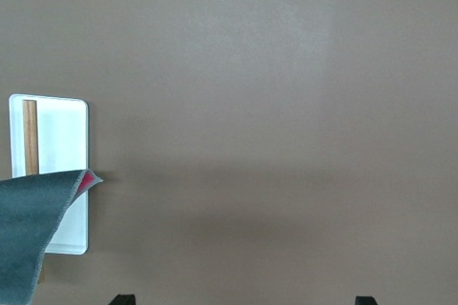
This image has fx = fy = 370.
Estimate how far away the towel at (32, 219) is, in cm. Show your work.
Real size: about 15.5 cm
Edges: (32, 175), (32, 298)
Apparent size = 298 - 175 = 123 px
Distance from the camera = focal length * real size / apparent size = 370 * 15.5 / 123 = 46.6 cm
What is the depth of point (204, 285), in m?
0.60
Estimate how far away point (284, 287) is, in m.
0.61
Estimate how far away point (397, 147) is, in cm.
57.6
